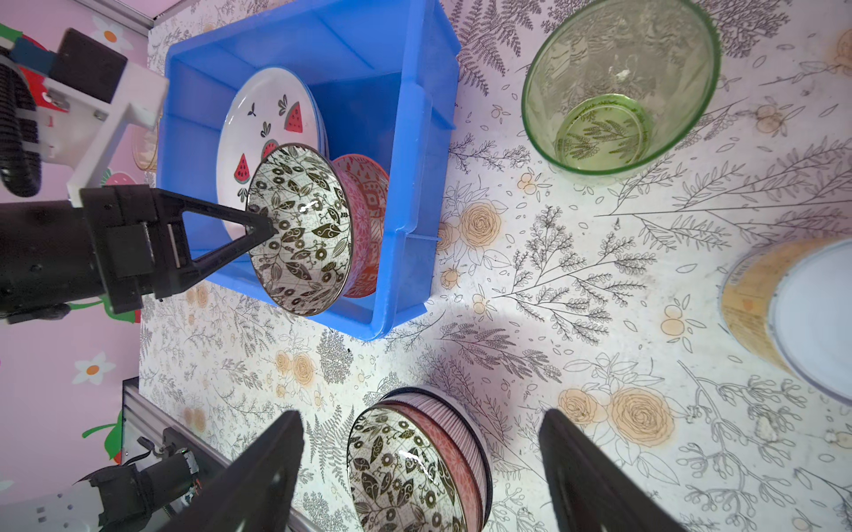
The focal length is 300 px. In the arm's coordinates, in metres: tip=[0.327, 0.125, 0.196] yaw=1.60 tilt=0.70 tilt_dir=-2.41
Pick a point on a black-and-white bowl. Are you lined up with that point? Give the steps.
Black-and-white bowl: pixel (300, 240)
Spot straight below the gripper: (521, 331)
Error right in the picture ≈ -0.175 m
Error up in the picture ≈ 0.076 m
Picture right, in the arm's axes = (cos(yaw), sin(yaw)) = (cos(1.60), sin(1.60)) = (-0.029, 1.000)
Picture up, in the arm's axes = (-sin(yaw), cos(yaw)) = (-1.000, -0.029)
Move = error right × picture right + error up × picture up = -0.175 × (-0.029, 1.000) + 0.076 × (-1.000, -0.029) = (-0.071, -0.177) m
New position = tip + move = (0.327, 0.125) + (-0.071, -0.177) = (0.256, -0.052) m
Length of the move = √((-0.071)² + (-0.177)²) = 0.191 m
Lined up (within 0.02 m)? 0.191 ≥ 0.02, so no
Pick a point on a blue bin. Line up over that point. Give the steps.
Blue bin: pixel (415, 138)
Spot straight below the gripper: (521, 331)
Error right in the picture ≈ -0.046 m
Error up in the picture ≈ 0.129 m
Picture right, in the arm's axes = (cos(yaw), sin(yaw)) = (cos(1.60), sin(1.60)) = (-0.029, 1.000)
Picture up, in the arm's axes = (-sin(yaw), cos(yaw)) = (-1.000, -0.029)
Move = error right × picture right + error up × picture up = -0.046 × (-0.029, 1.000) + 0.129 × (-1.000, -0.029) = (-0.128, -0.050) m
New position = tip + move = (0.327, 0.125) + (-0.128, -0.050) = (0.199, 0.075) m
Length of the move = √((-0.128)² + (-0.050)²) = 0.137 m
Lined up to begin with (within 0.02 m)? 0.137 ≥ 0.02, so no
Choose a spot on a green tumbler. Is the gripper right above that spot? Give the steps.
Green tumbler: pixel (618, 88)
Spot straight below the gripper: (521, 331)
Error right in the picture ≈ 0.075 m
Error up in the picture ≈ 0.174 m
Picture right, in the arm's axes = (cos(yaw), sin(yaw)) = (cos(1.60), sin(1.60)) = (-0.029, 1.000)
Picture up, in the arm's axes = (-sin(yaw), cos(yaw)) = (-1.000, -0.029)
Move = error right × picture right + error up × picture up = 0.075 × (-0.029, 1.000) + 0.174 × (-1.000, -0.029) = (-0.176, 0.070) m
New position = tip + move = (0.327, 0.125) + (-0.176, 0.070) = (0.151, 0.195) m
Length of the move = √((-0.176)² + 0.070²) = 0.189 m
Lined up (within 0.02 m)? 0.189 ≥ 0.02, so no
